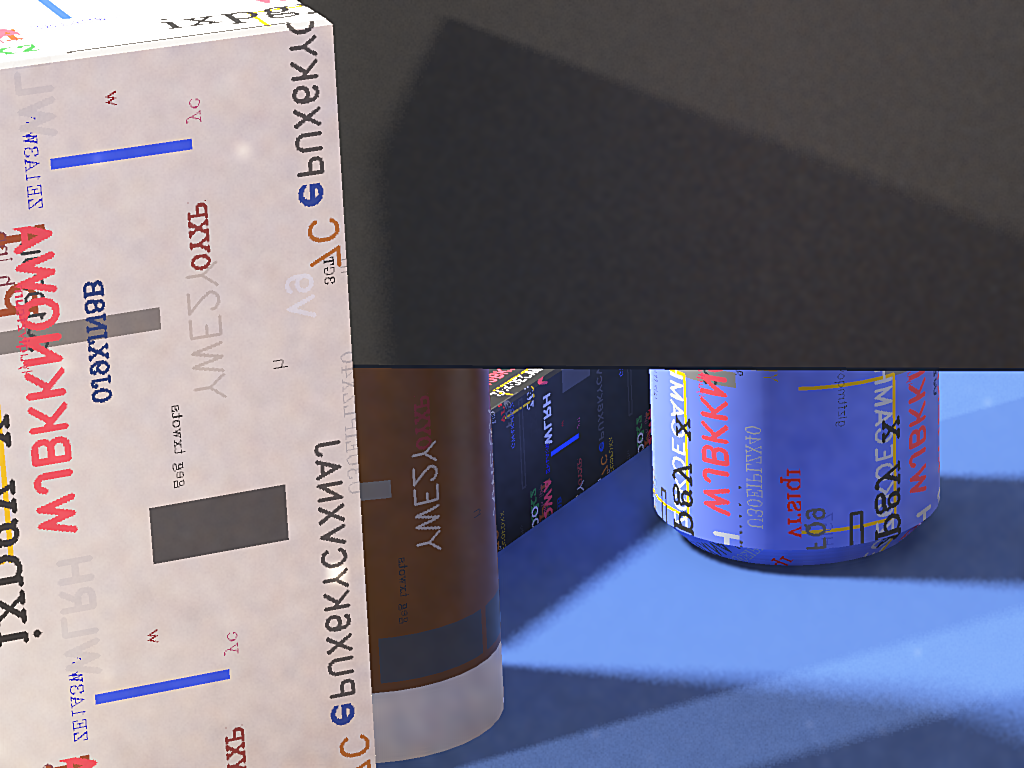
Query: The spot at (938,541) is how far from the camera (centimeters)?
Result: 87.7 centimeters
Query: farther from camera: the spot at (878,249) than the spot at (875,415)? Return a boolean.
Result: False
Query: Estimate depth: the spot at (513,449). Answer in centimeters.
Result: 88.1 centimeters
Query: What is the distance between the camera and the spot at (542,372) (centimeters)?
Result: 89.3 centimeters
